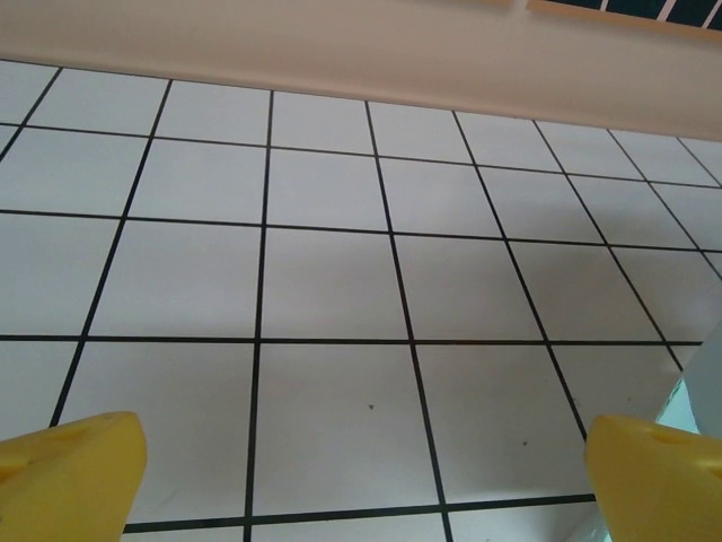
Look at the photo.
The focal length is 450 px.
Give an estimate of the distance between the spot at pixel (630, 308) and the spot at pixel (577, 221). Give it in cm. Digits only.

9.7

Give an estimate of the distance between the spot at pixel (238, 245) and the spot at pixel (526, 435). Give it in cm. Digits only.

22.8

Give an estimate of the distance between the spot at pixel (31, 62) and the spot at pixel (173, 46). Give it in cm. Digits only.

13.3

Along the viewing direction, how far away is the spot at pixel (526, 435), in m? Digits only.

0.266

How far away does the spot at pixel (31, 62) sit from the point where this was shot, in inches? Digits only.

16.9

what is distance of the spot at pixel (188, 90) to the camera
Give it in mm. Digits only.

437

